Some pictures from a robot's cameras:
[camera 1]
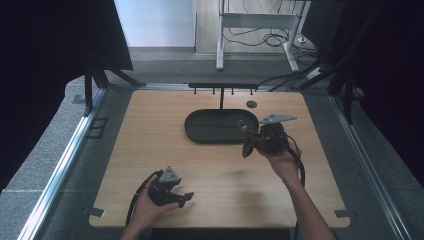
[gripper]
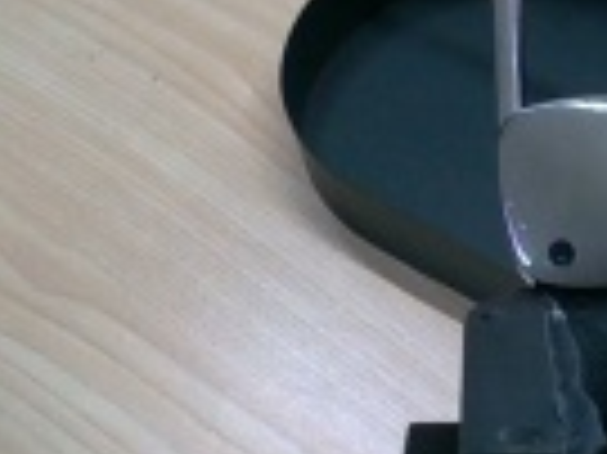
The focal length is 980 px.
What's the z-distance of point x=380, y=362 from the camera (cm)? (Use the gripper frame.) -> 30.3 centimetres
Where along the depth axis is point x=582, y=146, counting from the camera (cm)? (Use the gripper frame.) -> 11.2 centimetres
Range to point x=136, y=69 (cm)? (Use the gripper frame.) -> 41.4 centimetres
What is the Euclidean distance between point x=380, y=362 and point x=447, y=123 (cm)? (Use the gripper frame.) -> 10.1 centimetres
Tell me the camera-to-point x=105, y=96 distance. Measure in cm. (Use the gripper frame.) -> 40.7 centimetres
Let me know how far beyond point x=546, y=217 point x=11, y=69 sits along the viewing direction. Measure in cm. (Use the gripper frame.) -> 31.4 centimetres
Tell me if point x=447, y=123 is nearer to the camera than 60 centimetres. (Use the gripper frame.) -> yep
